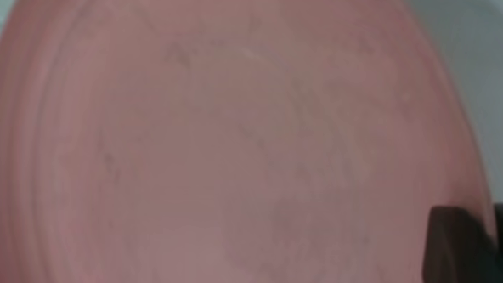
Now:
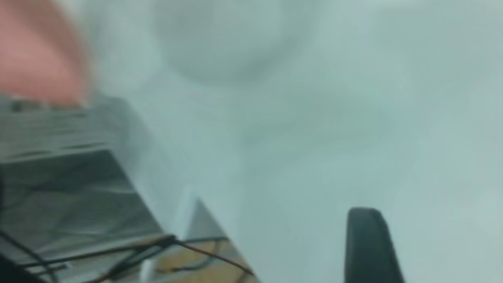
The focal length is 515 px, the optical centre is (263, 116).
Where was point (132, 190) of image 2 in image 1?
out of view
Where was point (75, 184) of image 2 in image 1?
out of view
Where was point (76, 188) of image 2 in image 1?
out of view
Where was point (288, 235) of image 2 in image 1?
out of view
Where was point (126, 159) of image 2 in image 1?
out of view
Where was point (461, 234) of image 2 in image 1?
out of view
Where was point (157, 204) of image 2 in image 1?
out of view
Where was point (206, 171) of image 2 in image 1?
out of view
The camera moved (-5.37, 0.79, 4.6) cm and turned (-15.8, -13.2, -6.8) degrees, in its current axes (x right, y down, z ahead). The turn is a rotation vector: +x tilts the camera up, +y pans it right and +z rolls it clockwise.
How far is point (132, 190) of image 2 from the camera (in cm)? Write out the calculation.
In image 1: out of view, so can't triangulate
Depth by eye ≈ 129.9 cm
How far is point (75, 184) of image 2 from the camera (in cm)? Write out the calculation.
In image 1: out of view, so can't triangulate
Depth by eye ≈ 132.7 cm
